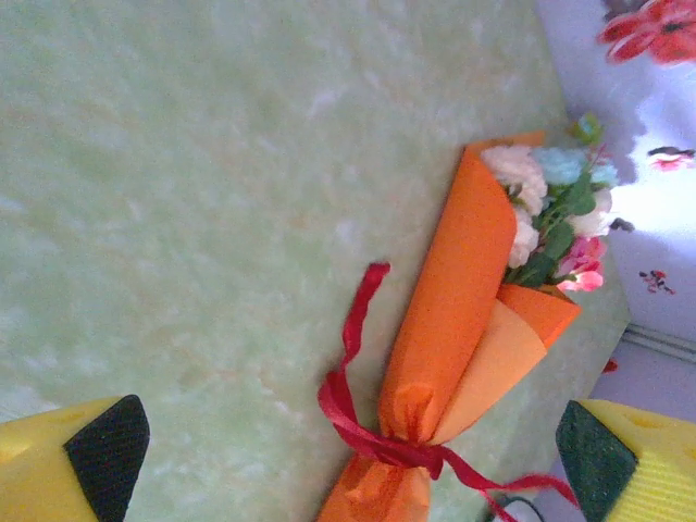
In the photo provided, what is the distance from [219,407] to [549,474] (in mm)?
649

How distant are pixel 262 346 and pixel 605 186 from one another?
1.299 feet

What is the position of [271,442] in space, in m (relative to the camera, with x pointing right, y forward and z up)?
(-0.062, 0.345, -0.147)

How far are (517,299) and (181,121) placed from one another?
0.315 meters

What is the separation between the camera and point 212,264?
28.2 cm

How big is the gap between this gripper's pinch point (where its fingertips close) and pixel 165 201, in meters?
0.206

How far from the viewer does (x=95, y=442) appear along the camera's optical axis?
0.081 metres

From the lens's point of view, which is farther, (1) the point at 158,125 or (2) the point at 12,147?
(1) the point at 158,125

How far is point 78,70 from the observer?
0.217 m

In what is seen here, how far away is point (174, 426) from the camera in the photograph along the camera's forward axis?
11.47 inches

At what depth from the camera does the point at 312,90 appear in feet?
0.974

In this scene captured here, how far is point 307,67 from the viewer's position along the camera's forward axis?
0.954ft

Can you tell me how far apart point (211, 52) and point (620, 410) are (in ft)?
0.869

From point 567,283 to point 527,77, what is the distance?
23.1 cm

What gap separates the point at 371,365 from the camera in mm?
394

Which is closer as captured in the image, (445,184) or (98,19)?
(98,19)

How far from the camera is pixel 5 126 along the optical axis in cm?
20.5

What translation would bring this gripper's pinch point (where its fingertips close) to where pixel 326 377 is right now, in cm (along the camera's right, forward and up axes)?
(-1.9, 25.9, -6.7)

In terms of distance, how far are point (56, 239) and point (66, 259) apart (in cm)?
1.2

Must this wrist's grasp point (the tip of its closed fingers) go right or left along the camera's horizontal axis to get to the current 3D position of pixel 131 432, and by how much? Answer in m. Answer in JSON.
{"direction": "left", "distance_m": 0.049}

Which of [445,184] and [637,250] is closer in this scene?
[445,184]

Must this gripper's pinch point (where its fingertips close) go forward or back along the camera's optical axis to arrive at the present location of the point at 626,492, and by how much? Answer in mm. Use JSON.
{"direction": "back", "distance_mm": 18}

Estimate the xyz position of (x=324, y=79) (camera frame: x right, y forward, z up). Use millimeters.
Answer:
(-17, 301, 128)

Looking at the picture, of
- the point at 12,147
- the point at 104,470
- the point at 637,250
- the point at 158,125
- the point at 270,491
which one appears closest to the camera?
the point at 104,470

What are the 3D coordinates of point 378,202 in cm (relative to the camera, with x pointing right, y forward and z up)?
(2.6, 35.6, 4.8)

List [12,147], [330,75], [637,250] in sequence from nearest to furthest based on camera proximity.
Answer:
[12,147] < [330,75] < [637,250]

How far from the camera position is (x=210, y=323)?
29.1 cm
